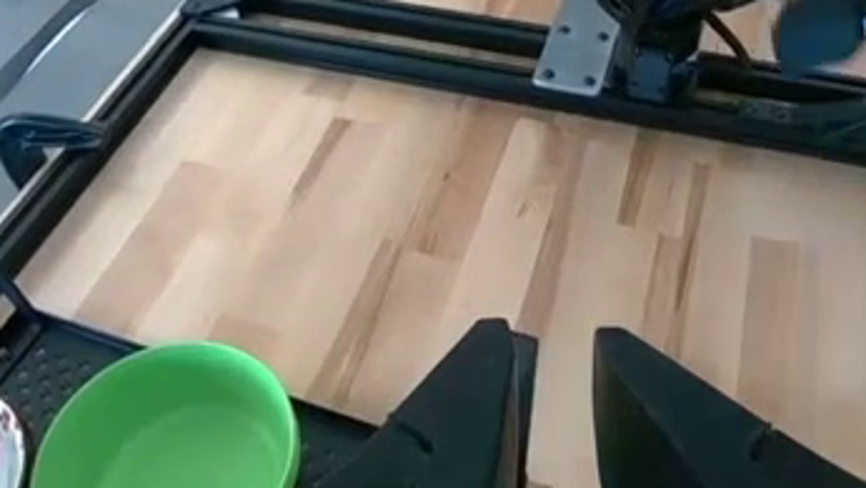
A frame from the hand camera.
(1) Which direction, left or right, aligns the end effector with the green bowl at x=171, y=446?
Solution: left
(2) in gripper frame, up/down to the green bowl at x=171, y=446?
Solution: down by 20.2 centimeters
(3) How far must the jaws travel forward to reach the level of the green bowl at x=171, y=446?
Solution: around 26.1 centimeters
